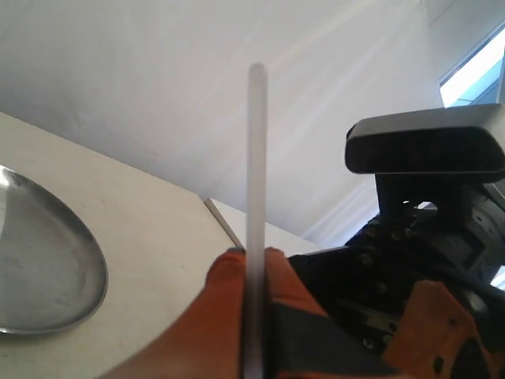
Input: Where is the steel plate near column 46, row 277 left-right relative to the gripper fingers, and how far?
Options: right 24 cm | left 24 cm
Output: left 24 cm
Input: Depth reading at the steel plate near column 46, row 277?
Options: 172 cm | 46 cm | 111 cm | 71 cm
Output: 46 cm
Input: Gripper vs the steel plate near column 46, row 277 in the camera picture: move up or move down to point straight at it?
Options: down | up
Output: down
